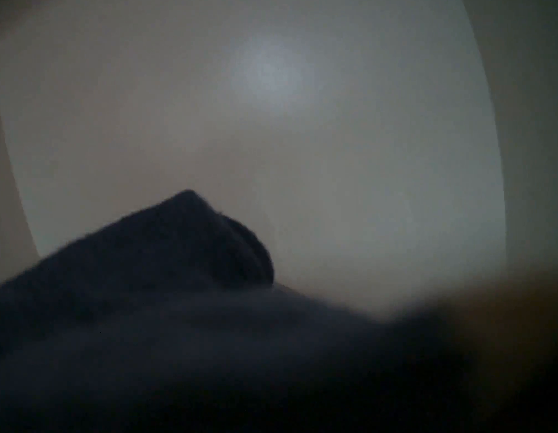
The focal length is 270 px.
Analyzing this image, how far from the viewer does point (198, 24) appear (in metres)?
0.411

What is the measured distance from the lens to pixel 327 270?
506 millimetres

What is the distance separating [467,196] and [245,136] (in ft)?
1.354

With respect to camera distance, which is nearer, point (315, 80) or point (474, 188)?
point (315, 80)

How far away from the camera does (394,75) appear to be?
1.416ft

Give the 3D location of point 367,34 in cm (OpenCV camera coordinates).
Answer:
(15.4, -30.3, 41.7)

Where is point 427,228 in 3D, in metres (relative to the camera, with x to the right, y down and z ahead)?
(0.270, 0.022, 0.488)

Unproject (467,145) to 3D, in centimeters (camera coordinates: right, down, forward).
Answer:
(33.6, -12.2, 45.5)

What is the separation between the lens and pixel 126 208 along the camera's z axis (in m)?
0.484

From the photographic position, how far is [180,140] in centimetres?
45.6

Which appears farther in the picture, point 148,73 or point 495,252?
point 495,252

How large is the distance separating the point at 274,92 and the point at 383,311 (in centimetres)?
45.1

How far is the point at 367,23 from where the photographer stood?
16.23 inches

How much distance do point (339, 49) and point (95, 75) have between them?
1.472ft

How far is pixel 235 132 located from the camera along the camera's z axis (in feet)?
1.486

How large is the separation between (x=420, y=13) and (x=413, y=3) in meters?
0.021

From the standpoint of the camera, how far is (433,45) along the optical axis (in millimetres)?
419

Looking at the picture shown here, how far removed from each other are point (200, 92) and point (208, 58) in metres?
0.059

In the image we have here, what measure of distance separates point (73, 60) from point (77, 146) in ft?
0.566

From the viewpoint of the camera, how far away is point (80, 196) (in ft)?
1.571

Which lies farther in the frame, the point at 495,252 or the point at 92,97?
the point at 495,252
